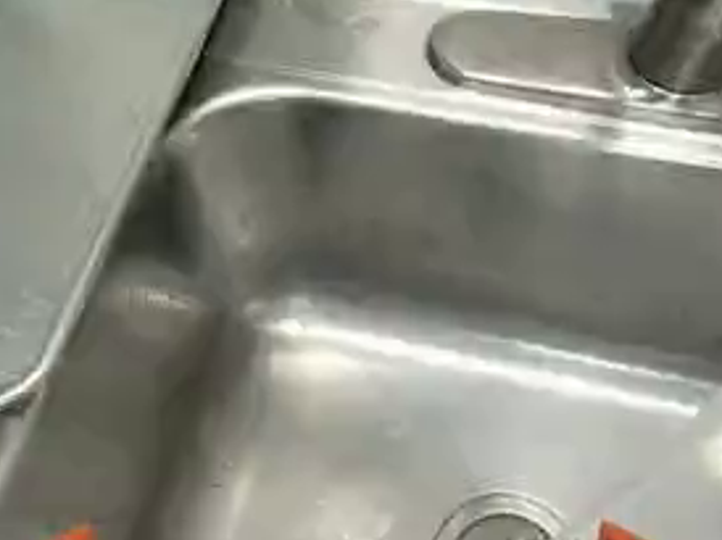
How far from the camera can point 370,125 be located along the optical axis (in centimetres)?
38.3

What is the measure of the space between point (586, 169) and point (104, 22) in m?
0.29

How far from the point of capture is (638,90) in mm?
355

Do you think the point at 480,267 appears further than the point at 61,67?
Yes

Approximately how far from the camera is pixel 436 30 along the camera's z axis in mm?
391

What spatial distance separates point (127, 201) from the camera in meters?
0.32

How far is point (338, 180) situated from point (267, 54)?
8.2 centimetres

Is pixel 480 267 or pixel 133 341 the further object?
pixel 480 267

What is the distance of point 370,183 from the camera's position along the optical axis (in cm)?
41.5

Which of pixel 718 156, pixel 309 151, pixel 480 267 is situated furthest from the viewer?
pixel 480 267

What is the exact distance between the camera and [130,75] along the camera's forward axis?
375 millimetres

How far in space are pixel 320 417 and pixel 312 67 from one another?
248mm

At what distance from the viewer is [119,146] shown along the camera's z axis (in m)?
0.35

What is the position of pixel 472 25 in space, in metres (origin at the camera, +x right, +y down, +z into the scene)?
(0.063, -0.135, 0.392)

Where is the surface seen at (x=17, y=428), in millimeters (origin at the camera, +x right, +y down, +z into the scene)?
(-159, 72, 277)

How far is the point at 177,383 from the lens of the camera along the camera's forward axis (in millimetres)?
423

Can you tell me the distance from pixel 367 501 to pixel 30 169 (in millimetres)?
311

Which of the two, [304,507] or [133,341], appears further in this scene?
[304,507]

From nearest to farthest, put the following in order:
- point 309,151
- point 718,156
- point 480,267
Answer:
point 718,156 → point 309,151 → point 480,267

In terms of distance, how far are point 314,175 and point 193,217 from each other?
82mm

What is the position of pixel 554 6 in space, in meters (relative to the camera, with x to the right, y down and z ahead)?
(0.112, -0.148, 0.403)

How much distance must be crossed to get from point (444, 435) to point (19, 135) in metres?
0.34

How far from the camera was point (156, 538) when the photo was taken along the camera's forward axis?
40.8 centimetres
